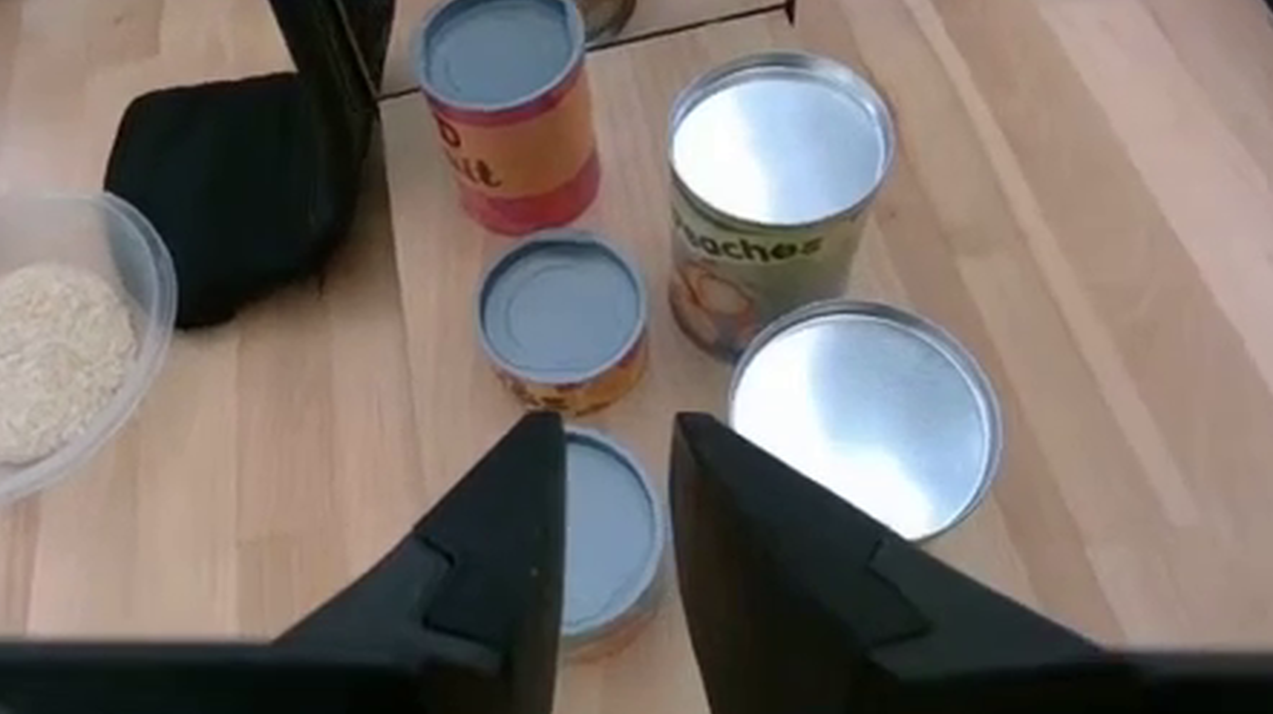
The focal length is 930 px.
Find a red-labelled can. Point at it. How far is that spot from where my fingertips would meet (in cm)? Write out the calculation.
Where the fingertips would meet: at (615, 465), depth ≈ 10.9 cm
Red-labelled can: at (502, 44), depth ≈ 34.8 cm
Forward = object depth - fingertip depth = 34.8 - 10.9 = 23.9 cm
Right of the fingertips ≈ -1.9 cm
Down from the fingertips ≈ -11.7 cm
Total distance = √(forward² + right² + down²) = √(23.9² + (-1.9)² + (-11.7)²) = 26.7 cm
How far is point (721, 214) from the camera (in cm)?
27.6
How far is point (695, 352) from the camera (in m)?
0.367
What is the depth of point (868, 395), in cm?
24.8
